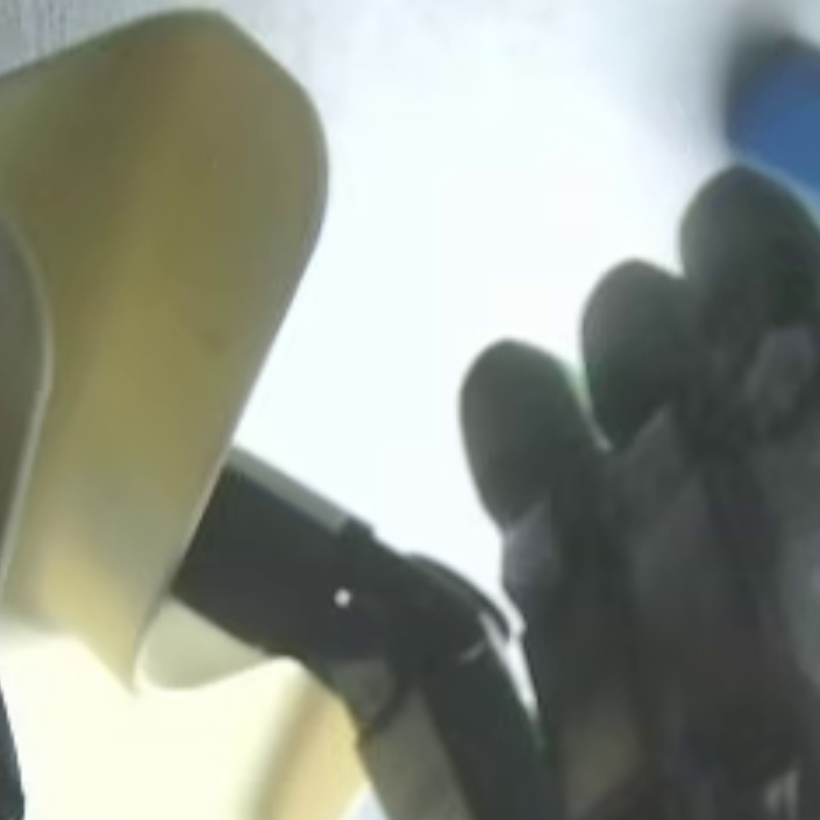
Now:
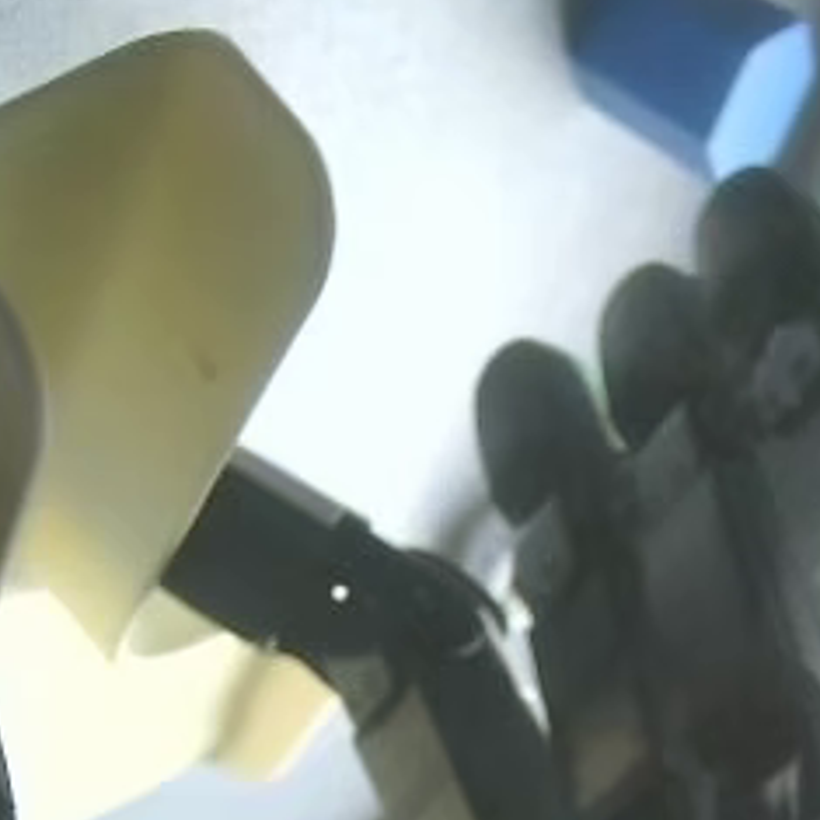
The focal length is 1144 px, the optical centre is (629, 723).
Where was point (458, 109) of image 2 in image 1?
[639, 195]
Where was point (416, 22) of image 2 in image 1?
[613, 125]
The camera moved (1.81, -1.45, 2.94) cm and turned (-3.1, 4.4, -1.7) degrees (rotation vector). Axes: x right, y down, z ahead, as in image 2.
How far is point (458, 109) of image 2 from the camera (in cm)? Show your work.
Match in image 1: (639, 195)
Lens distortion: small
Without the rotation = (639, 195) rotated by (3.1, -4.4, 1.7) degrees = (567, 116)
Parallax in x = 567 - 458 = 109 px
Pixels from centre = 567 - 629 = -62 px
Depth = (focal length × move right - pixels from centre × move ahead) / parallax = (1144 × 1.81 - (-62) × 2.94) / 109 = (2070.64 - (-182.28)) / 109 = 2252.92 / 109 = 20.7 cm
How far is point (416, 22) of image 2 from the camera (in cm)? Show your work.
Match in image 1: (613, 125)
Lens distortion: small
Without the rotation = (613, 125) rotated by (3.1, -4.4, 1.7) degrees = (542, 40)
Parallax in x = 542 - 416 = 126 px
Pixels from centre = 542 - 629 = -87 px
Depth = (focal length × move right - pixels from centre × move ahead) / parallax = (1144 × 1.81 - (-87) × 2.94) / 126 = (2070.64 - (-255.78)) / 126 = 2326.42 / 126 = 18.5 cm
